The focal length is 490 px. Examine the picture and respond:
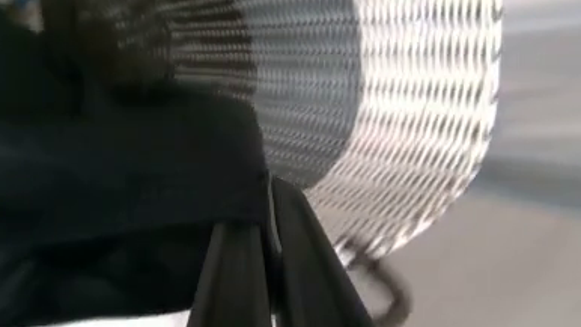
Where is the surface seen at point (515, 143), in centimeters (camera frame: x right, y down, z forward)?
(55.5, -4.5, 131.5)

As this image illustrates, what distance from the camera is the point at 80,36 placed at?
1.892ft

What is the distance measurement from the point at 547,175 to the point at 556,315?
0.474 m

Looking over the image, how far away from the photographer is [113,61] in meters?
0.613

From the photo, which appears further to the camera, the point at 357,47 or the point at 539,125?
the point at 539,125

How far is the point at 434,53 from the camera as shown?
0.507 m

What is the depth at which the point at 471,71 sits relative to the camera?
500 mm

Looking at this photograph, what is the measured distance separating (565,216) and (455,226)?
0.644 feet

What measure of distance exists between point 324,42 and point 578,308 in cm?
68.4

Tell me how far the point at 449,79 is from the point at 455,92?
1.5 centimetres

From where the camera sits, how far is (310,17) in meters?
0.558

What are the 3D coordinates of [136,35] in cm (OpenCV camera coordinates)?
(-20.1, -16.6, 62.5)

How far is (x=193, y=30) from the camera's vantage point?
630mm

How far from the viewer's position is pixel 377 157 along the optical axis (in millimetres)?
530

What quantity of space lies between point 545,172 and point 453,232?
362 millimetres

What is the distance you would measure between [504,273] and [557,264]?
8.8 centimetres

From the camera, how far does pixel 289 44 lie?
0.594 meters

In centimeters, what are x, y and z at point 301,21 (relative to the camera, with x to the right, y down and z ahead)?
(1.0, -15.7, 56.6)

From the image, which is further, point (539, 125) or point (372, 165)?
point (539, 125)

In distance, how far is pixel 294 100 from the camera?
60.8 centimetres
